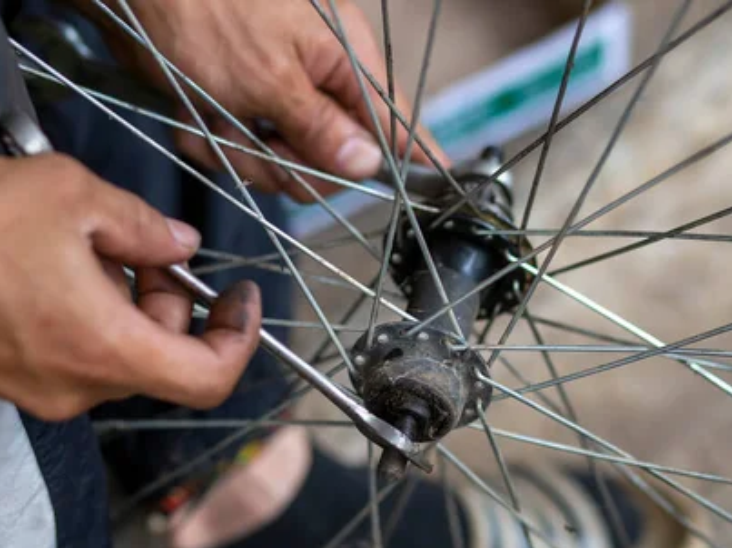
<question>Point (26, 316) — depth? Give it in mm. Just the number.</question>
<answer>490</answer>
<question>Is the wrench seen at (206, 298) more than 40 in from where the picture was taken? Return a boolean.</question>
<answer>false</answer>
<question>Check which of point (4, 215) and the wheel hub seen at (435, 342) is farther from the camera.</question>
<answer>wheel hub seen at (435, 342)</answer>
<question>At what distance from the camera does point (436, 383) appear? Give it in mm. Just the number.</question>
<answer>582</answer>
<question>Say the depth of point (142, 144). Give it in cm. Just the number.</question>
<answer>74.9</answer>
